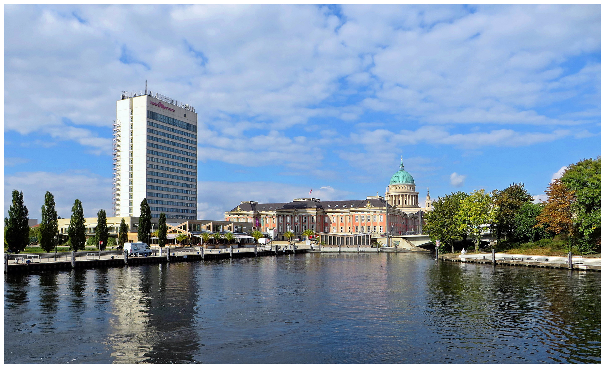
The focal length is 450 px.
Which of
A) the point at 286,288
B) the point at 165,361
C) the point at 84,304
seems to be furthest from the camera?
the point at 286,288

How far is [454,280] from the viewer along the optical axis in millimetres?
60938

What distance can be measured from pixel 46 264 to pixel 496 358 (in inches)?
2596

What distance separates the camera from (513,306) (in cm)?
4056

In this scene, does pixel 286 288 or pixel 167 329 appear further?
pixel 286 288

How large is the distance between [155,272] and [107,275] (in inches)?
301

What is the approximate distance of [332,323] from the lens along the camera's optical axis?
3397cm

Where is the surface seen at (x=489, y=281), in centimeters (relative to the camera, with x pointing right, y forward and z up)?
(2432, 5894, -1267)

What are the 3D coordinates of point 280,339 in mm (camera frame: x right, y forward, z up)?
(-1424, 29547, -10134)

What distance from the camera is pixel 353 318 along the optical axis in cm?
3575

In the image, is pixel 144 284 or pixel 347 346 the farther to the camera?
pixel 144 284

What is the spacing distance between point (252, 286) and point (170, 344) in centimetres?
2620

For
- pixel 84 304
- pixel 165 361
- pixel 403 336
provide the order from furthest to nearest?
pixel 84 304 > pixel 403 336 > pixel 165 361

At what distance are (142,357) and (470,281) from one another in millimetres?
46285

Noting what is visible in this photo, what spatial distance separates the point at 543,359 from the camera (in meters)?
25.4

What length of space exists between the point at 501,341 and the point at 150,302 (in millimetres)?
30240

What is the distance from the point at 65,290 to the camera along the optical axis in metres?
49.4

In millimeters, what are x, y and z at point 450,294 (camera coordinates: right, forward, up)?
(15839, 48469, -11806)

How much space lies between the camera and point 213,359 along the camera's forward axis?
2547cm

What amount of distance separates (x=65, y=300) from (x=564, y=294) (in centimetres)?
4966

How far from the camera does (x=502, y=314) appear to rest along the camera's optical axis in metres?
37.0

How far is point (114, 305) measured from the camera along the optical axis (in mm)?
40688

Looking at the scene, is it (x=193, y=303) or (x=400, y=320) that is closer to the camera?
(x=400, y=320)
